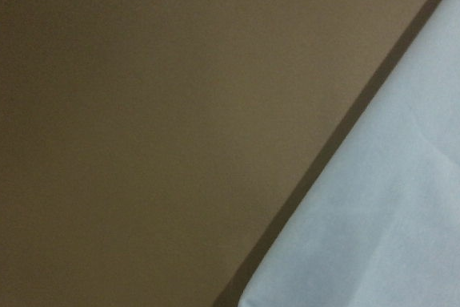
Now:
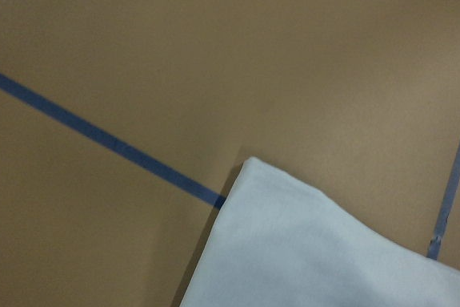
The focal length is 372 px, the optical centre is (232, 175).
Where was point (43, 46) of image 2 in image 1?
out of view
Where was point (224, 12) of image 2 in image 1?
out of view
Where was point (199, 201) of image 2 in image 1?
out of view
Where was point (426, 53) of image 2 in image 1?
out of view
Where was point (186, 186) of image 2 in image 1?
out of view
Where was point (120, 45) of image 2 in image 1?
out of view
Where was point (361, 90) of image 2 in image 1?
out of view
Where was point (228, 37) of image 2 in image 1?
out of view
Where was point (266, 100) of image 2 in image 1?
out of view
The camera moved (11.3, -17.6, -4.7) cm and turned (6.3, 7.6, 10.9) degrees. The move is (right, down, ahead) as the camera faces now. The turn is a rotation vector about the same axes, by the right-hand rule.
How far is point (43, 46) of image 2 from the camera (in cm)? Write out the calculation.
Match in image 1: out of view, so can't triangulate
Depth ≈ 26.8 cm
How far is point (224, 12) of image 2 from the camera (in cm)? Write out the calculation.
Match in image 1: out of view, so can't triangulate
Depth ≈ 30.4 cm
